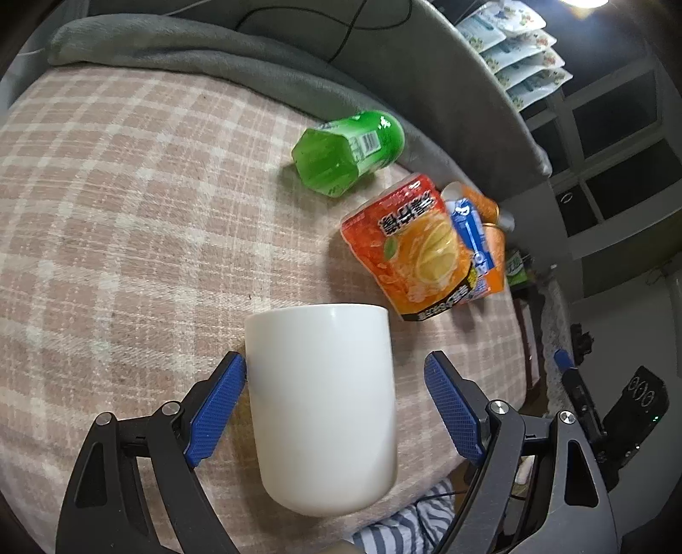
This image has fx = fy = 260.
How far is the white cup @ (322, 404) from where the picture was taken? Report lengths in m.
about 0.09 m

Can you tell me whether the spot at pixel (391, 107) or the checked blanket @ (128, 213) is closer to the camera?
the checked blanket @ (128, 213)

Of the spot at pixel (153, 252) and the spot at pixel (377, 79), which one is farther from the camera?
the spot at pixel (377, 79)

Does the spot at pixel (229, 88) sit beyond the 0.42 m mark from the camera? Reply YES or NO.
NO

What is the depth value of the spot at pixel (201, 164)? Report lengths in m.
about 0.16 m

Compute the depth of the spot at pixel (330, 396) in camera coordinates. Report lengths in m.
about 0.09 m

